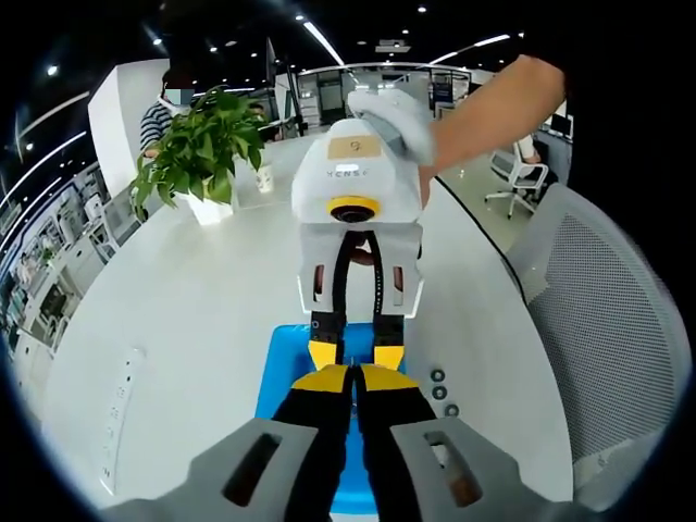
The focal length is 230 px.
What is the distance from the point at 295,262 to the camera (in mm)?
366

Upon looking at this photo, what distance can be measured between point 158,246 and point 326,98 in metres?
5.911

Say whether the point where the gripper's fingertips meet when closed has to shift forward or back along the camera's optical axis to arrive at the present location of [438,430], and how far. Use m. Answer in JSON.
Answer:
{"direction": "back", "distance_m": 0.066}

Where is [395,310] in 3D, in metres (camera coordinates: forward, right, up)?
(0.150, 0.030, -0.033)

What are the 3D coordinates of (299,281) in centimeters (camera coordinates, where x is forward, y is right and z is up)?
(16.3, -3.8, -1.4)

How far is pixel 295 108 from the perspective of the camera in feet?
4.837

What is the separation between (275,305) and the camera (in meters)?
0.301

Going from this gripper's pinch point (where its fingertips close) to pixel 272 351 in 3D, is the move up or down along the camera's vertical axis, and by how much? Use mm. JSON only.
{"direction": "down", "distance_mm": 24}

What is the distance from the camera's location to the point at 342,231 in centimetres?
16.1

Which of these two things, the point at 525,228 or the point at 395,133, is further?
the point at 525,228

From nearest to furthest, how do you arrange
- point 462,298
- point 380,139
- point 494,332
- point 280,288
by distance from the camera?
point 380,139 → point 494,332 → point 462,298 → point 280,288

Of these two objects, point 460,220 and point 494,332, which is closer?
point 494,332

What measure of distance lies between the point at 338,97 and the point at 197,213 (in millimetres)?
5825

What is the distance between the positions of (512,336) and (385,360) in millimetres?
187

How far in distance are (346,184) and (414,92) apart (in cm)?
621.6

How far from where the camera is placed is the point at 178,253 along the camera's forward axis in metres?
0.439

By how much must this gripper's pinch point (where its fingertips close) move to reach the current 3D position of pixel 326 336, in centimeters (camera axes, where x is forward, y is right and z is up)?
(3.8, -2.1, 0.6)

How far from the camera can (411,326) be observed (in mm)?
254

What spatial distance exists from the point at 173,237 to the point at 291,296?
491 mm

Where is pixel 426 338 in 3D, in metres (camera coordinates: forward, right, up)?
(0.239, 0.085, -0.087)

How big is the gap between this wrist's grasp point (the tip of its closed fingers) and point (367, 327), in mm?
87

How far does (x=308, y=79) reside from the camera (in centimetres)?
438.1

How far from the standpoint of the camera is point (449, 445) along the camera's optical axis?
43mm

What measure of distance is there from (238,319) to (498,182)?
3.097 meters

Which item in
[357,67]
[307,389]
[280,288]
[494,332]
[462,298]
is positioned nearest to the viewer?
[307,389]

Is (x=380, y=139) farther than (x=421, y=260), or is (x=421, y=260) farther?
(x=421, y=260)

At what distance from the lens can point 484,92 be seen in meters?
0.165
